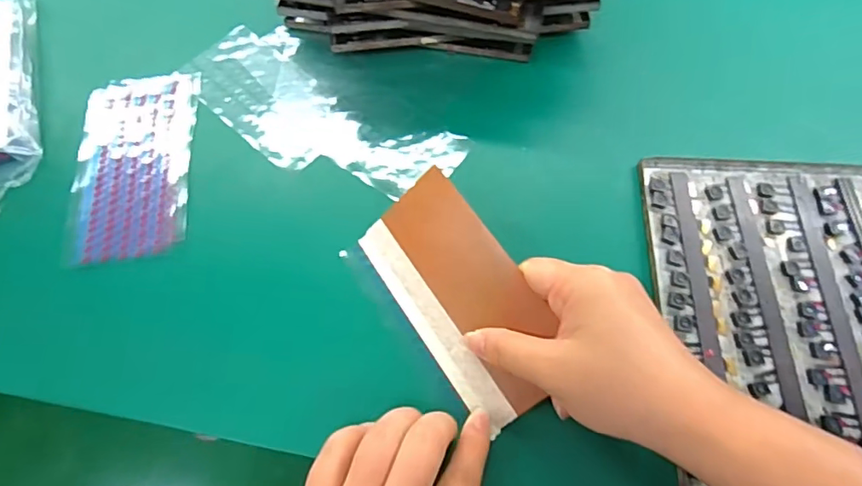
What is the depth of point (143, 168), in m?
0.335
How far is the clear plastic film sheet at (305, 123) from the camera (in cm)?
35.5
